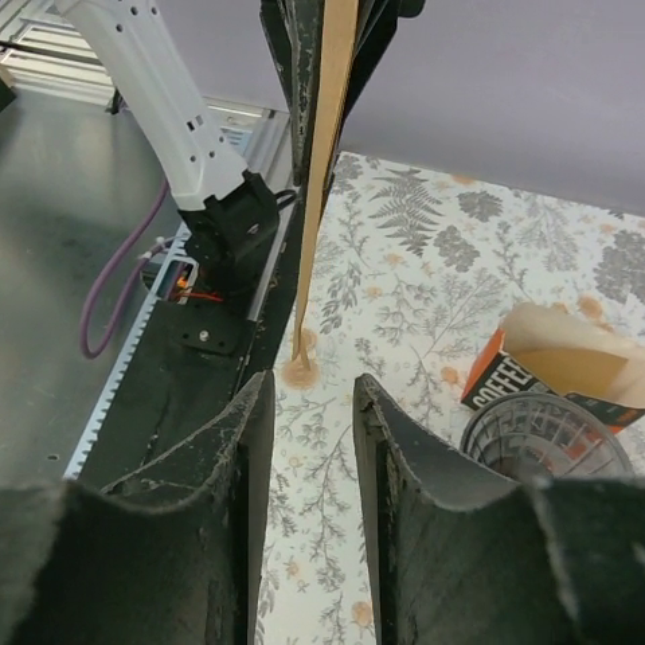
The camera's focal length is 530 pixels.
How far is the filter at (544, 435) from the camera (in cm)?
33.7
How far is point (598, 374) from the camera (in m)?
0.484
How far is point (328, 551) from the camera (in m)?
0.472
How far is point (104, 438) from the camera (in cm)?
50.8
